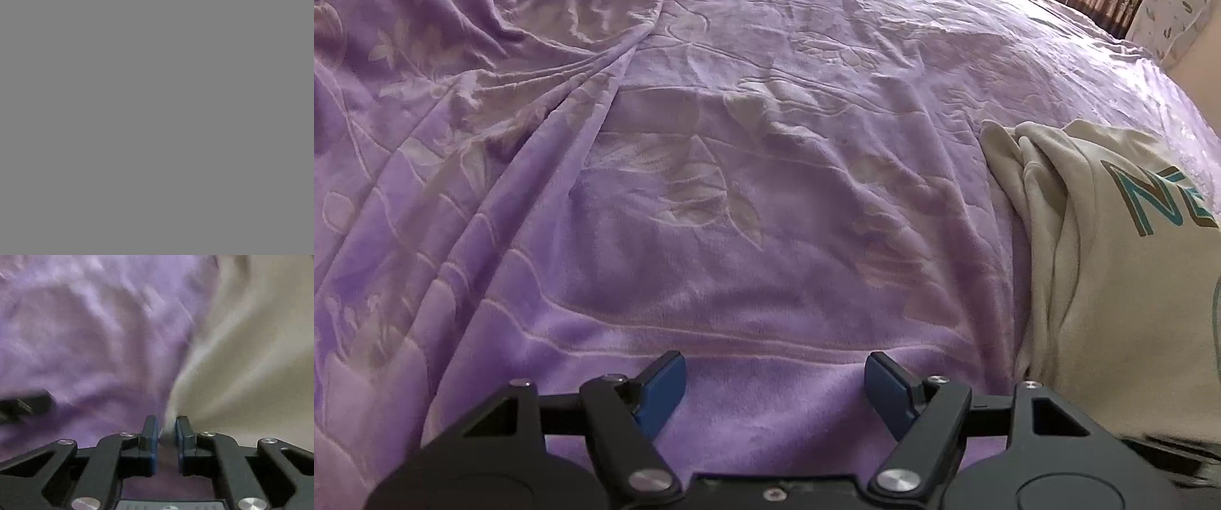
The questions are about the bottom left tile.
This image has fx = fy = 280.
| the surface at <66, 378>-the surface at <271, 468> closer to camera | the surface at <271, 468> |
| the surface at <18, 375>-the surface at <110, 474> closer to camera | the surface at <110, 474> |
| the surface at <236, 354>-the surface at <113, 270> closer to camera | the surface at <236, 354> |
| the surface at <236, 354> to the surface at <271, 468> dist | 143 mm |
